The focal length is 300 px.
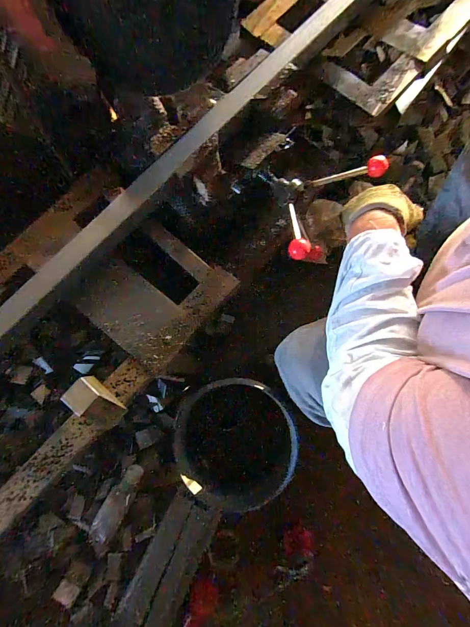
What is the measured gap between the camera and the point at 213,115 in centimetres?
52.4

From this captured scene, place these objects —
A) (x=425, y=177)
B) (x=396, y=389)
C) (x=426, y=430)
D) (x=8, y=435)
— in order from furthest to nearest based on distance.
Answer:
(x=425, y=177)
(x=8, y=435)
(x=396, y=389)
(x=426, y=430)

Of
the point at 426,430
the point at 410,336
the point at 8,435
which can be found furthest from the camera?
the point at 8,435

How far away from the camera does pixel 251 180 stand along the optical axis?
53.3cm

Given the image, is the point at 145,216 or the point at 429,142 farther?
the point at 429,142

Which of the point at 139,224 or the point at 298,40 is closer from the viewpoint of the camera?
the point at 139,224

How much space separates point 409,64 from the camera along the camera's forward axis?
577 mm

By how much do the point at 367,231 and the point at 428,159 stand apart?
28.05 inches

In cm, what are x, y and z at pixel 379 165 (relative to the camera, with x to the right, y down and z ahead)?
(24.8, -25.4, 51.8)

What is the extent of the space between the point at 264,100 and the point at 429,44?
1.213ft

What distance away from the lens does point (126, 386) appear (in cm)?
47.7

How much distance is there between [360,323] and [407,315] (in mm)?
52

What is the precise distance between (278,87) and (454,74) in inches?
34.06

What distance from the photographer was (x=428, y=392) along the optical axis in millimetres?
205

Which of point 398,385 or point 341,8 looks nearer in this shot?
point 398,385

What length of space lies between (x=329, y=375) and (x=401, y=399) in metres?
0.124

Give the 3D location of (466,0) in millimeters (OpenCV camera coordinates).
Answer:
(466, -631, 607)

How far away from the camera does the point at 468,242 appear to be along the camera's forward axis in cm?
32.6

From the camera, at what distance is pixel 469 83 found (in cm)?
96.4

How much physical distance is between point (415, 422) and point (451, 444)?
0.029 m

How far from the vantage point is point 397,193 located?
440 millimetres

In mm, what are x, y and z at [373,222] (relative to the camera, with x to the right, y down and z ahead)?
(186, -122, 404)

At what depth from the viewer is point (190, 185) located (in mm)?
509
